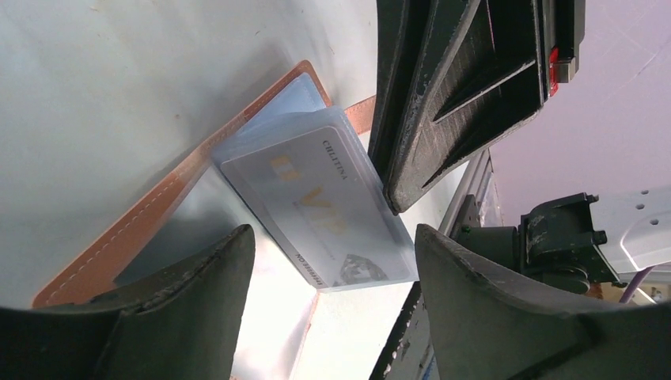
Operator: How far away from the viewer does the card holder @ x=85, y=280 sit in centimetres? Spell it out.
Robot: ten centimetres
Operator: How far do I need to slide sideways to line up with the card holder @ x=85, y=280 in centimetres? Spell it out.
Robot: left by eight centimetres
